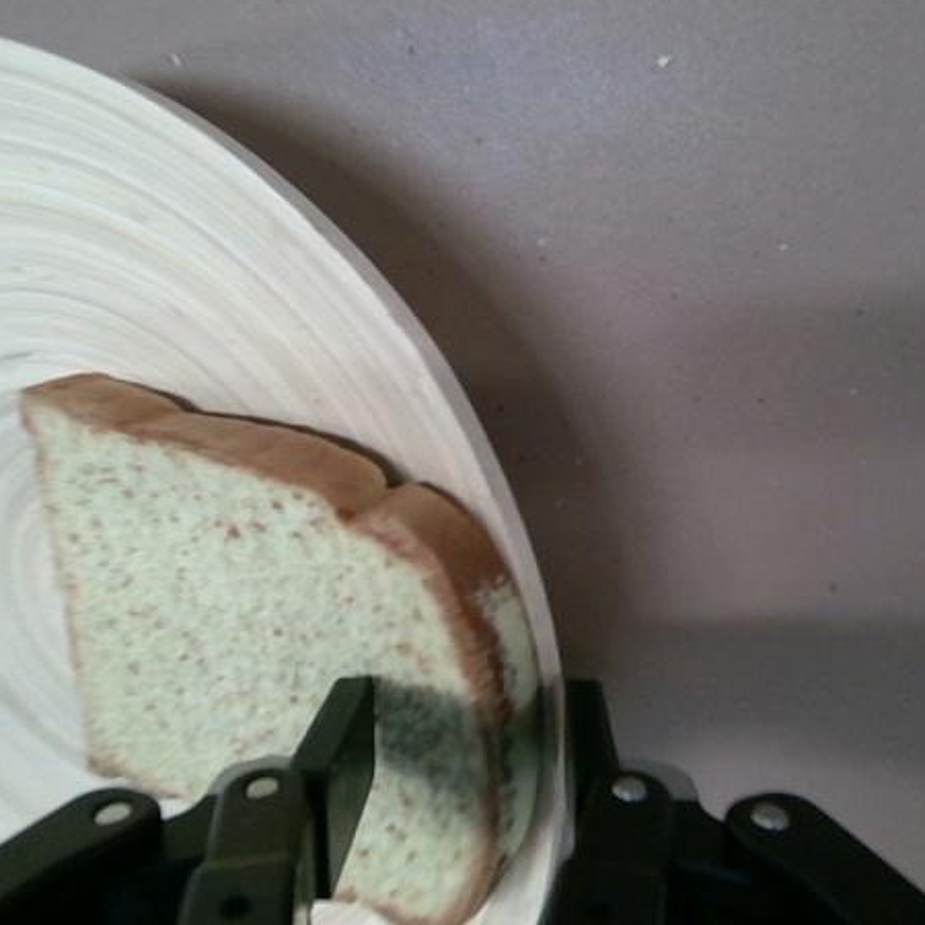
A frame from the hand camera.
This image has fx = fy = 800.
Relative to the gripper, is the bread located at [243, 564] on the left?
yes

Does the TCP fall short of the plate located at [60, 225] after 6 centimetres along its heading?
no

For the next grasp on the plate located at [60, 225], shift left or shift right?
left

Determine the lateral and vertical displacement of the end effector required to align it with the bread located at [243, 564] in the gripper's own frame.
left 1.9 inches, then up 1.3 inches

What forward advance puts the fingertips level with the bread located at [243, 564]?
0.2 inches

